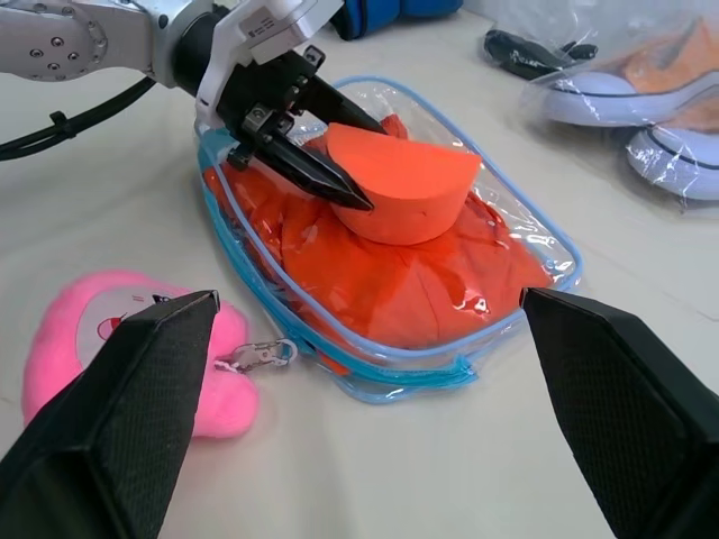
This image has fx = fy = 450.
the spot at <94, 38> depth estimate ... 23.4 cm
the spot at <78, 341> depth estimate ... 17.3 cm
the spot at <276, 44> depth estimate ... 21.2 cm
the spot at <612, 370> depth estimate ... 6.9 cm
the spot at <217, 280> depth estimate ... 28.1 cm
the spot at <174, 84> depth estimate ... 26.6 cm
